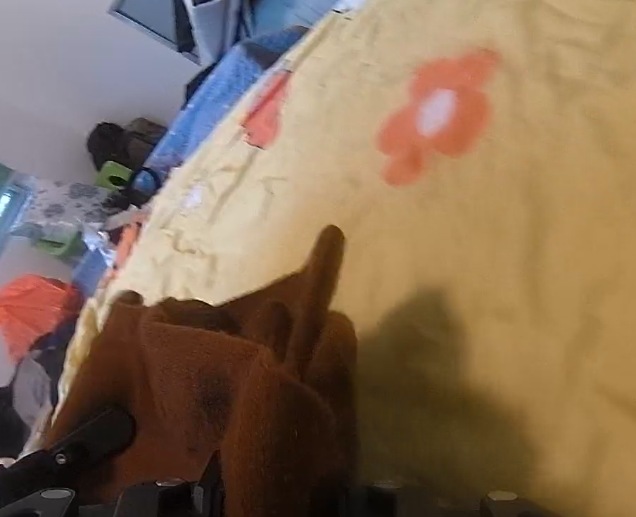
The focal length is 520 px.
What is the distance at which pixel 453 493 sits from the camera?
163mm

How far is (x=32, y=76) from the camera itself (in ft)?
8.658

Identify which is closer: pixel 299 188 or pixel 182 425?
pixel 182 425

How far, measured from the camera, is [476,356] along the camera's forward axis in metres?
0.188

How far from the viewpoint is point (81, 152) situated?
2.942 meters

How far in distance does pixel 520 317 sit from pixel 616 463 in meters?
0.068

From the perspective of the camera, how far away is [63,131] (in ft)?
9.531

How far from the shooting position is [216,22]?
1759 mm

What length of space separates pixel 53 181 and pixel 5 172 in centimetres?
32.3

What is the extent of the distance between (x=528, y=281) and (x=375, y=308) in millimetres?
87

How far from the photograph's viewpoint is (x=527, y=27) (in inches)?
9.88

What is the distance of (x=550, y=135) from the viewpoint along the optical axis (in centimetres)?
20.6

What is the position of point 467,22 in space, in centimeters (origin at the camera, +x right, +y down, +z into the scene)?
(9.7, -15.5, 30.7)

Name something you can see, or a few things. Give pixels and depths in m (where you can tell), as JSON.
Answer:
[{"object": "yellow bedspread", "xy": [598, 164], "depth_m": 0.177}, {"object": "garment", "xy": [253, 375]}]

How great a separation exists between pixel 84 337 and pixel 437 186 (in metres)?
0.703

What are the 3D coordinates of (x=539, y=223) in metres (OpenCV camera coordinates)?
(0.086, -0.016, 0.191)

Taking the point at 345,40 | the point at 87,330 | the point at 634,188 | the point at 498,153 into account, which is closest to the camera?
the point at 634,188

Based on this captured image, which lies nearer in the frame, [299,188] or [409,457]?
[409,457]
